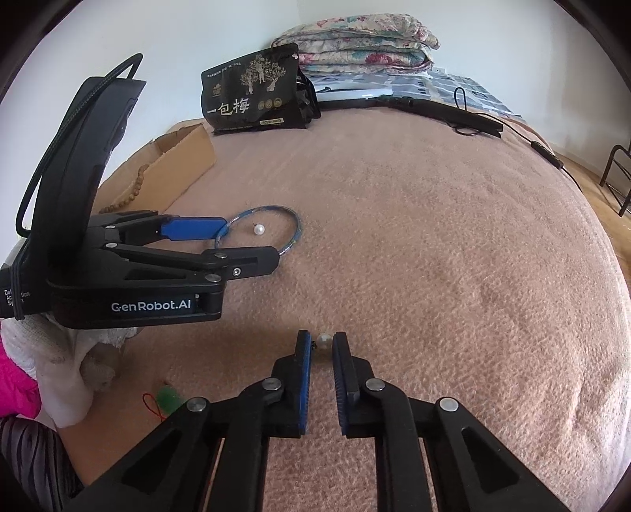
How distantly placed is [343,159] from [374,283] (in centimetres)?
16.7

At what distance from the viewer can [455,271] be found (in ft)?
0.47

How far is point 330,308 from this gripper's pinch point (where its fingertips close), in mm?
23

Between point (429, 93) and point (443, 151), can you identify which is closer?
point (443, 151)

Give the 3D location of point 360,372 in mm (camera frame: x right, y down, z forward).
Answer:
(16, 36, 83)

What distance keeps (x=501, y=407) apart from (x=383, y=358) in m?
0.08

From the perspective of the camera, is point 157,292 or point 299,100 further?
point 299,100

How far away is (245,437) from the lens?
50mm

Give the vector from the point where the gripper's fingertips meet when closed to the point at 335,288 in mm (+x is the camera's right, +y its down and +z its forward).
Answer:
(11, -27, 22)

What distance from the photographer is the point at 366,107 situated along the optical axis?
37.6 centimetres

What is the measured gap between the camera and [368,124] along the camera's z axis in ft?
1.04

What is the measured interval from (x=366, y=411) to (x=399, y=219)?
0.486ft

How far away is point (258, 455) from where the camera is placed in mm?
45

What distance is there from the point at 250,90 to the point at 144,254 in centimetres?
39.6

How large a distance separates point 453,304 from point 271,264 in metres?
0.12

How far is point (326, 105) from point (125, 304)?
1.478 feet

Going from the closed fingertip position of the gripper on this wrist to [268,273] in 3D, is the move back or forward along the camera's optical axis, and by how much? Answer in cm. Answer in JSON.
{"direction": "forward", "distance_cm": 2.8}

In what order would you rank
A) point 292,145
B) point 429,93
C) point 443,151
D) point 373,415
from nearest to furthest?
point 373,415, point 443,151, point 292,145, point 429,93

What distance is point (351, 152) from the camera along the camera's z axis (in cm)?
25.8

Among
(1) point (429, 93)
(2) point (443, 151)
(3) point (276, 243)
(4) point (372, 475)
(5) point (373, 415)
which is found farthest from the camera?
(1) point (429, 93)

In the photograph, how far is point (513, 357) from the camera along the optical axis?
101 millimetres

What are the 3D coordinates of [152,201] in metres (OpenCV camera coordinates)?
(-0.193, -0.086, 0.231)

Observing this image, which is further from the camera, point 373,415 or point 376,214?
point 376,214

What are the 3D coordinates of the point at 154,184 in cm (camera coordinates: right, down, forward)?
(-18.8, -10.4, 22.4)

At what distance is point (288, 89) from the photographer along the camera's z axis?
0.972ft

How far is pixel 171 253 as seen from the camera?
10.3cm

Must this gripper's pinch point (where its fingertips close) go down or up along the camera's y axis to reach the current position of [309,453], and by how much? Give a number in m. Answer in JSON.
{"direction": "down", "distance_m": 0.052}
